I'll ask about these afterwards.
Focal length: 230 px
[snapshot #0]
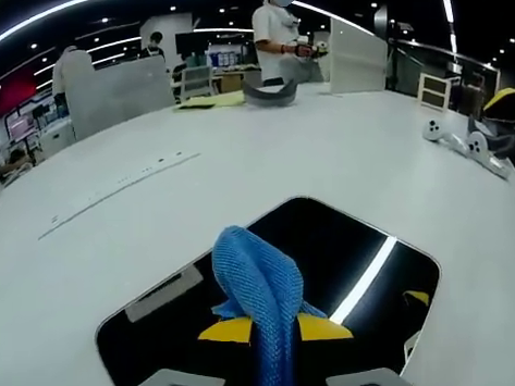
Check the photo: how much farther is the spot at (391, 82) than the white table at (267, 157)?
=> Approximately 125.0 cm
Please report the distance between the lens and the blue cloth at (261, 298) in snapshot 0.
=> Approximately 10.5 cm
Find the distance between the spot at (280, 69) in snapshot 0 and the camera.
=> Approximately 136.1 cm
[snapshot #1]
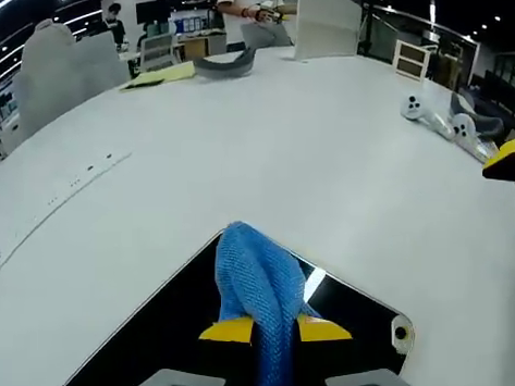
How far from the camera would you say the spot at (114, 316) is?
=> Approximately 12.1 cm
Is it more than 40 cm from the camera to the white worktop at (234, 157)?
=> No
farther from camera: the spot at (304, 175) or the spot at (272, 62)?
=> The spot at (272, 62)
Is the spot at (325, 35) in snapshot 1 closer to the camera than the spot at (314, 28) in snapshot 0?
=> Yes
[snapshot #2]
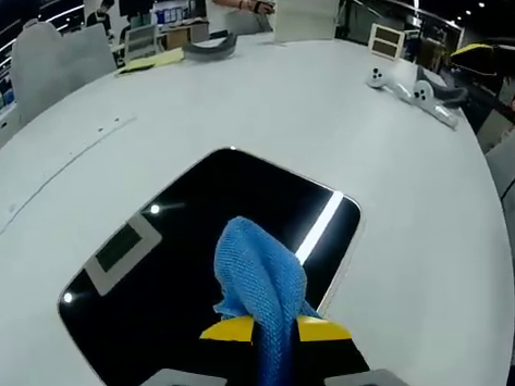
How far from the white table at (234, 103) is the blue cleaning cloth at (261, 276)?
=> Approximately 29.7 cm
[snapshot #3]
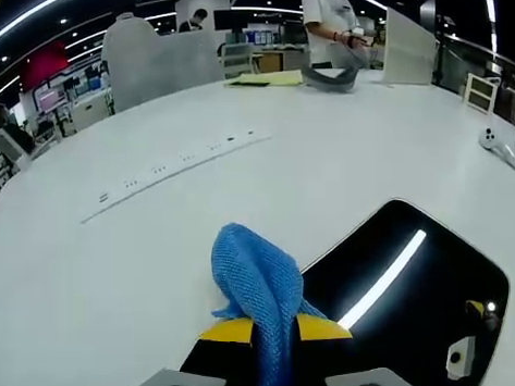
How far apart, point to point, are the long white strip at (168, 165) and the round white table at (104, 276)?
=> Approximately 17.3 cm
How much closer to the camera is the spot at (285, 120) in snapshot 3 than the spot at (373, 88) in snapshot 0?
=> 77.3 cm
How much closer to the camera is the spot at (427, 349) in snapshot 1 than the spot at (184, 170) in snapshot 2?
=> 12.7 cm
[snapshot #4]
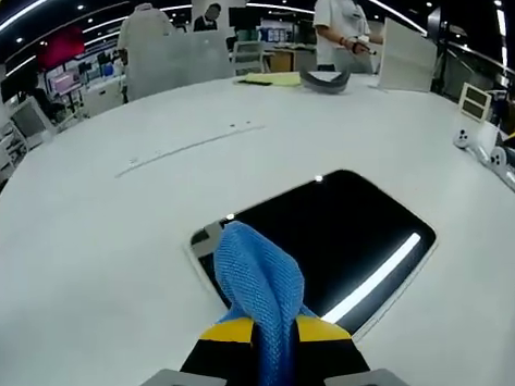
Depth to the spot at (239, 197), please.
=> Approximately 26.6 cm
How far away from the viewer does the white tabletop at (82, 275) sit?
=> Approximately 17.9 cm
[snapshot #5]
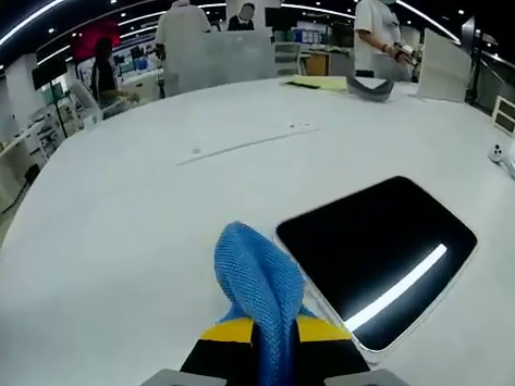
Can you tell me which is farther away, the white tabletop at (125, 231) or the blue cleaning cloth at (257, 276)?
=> The white tabletop
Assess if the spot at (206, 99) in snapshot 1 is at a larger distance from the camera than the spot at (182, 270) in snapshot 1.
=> Yes
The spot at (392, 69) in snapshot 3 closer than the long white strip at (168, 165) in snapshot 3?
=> No
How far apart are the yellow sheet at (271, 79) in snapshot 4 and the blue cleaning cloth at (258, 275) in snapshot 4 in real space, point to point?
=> Approximately 89.2 cm
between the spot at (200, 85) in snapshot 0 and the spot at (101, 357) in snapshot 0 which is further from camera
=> The spot at (200, 85) in snapshot 0
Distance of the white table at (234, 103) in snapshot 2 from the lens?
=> Approximately 34.1 cm
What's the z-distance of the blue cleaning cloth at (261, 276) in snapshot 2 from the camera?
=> Approximately 11.1 cm
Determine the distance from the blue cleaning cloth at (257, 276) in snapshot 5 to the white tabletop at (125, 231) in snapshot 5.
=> Approximately 21.4 cm
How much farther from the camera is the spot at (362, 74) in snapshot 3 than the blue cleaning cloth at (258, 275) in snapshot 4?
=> 86.9 cm
